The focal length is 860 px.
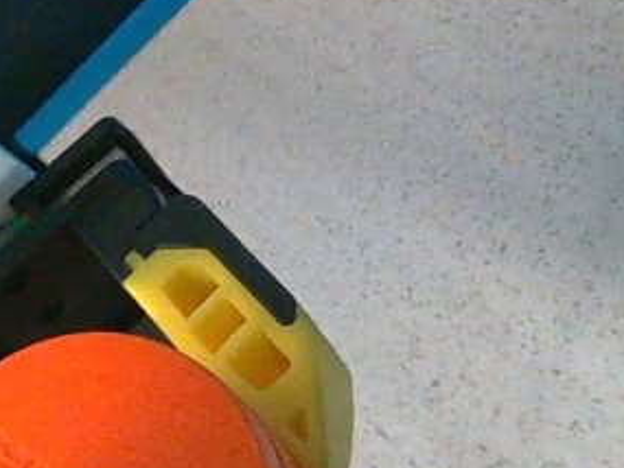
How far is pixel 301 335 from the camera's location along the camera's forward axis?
182 mm

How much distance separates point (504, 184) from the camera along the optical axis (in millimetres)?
503

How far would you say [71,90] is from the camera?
2.671 ft

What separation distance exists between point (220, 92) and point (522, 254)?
309 mm

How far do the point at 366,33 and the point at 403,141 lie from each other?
11.7 centimetres

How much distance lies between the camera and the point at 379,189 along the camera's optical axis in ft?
1.79

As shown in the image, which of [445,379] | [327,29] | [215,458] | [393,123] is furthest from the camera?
[327,29]

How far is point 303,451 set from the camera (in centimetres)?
17.5

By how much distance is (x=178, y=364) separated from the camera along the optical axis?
0.12m

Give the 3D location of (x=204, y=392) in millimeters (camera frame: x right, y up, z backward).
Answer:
(-14, -21, -115)

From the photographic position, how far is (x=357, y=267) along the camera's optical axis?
0.52m

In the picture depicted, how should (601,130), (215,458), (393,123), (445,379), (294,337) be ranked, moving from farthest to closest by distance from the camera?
(393,123) > (601,130) > (445,379) > (294,337) > (215,458)

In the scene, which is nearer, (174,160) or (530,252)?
(530,252)

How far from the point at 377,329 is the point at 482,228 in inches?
3.27

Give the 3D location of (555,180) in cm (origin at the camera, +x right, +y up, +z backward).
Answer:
(13.7, 3.1, -48.8)

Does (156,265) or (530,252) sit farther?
(530,252)

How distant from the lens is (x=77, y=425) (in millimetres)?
112

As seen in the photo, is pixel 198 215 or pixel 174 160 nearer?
pixel 198 215

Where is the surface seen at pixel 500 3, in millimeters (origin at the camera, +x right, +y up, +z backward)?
(128, 158, -581)

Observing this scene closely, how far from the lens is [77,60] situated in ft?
2.73

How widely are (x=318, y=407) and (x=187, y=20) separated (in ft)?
2.11

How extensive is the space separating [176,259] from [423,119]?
15.55 inches

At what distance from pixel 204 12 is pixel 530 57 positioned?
331 mm
